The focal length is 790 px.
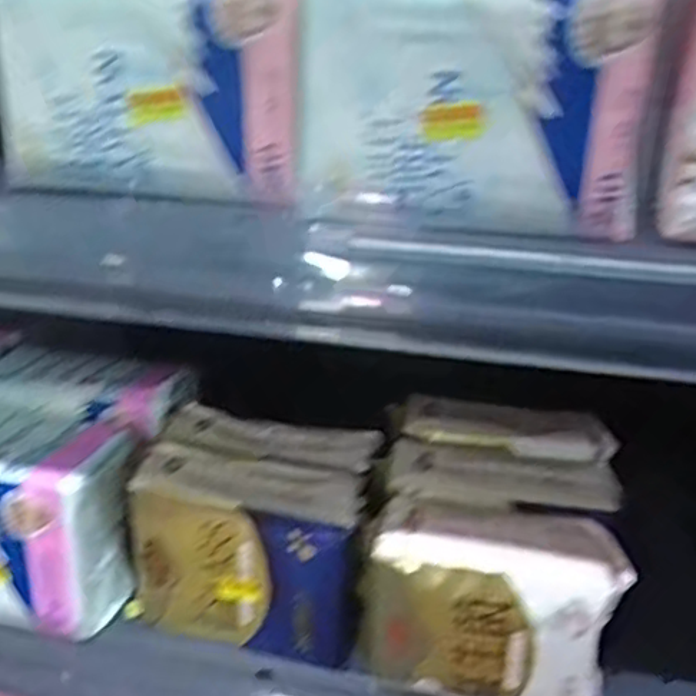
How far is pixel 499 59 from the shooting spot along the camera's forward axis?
0.839 ft

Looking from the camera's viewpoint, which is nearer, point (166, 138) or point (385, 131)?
point (385, 131)

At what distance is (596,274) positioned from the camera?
27.6 centimetres

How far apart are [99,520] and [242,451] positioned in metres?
0.080

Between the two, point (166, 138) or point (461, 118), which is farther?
point (166, 138)

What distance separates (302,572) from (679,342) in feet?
0.690

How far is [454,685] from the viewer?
0.375 metres

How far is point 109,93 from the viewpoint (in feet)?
0.975

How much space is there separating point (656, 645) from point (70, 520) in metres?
0.408

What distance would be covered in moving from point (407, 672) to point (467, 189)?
0.234 meters

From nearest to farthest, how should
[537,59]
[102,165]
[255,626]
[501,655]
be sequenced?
[537,59]
[102,165]
[501,655]
[255,626]

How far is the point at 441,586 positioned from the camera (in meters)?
0.352

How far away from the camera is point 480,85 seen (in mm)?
261

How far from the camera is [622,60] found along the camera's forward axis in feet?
0.823

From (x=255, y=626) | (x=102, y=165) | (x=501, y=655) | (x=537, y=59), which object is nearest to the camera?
(x=537, y=59)

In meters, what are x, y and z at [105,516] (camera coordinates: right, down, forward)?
(-0.126, 0.088, 0.419)

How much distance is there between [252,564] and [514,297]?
20.0cm

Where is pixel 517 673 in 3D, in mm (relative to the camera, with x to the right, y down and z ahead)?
(77, 148, 361)

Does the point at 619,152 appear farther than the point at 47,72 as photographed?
No

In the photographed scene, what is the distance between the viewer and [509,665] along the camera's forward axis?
1.184ft

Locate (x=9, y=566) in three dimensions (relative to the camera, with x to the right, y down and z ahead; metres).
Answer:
(-0.172, 0.111, 0.411)

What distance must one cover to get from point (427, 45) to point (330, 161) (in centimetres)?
5.2

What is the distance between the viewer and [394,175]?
0.913ft
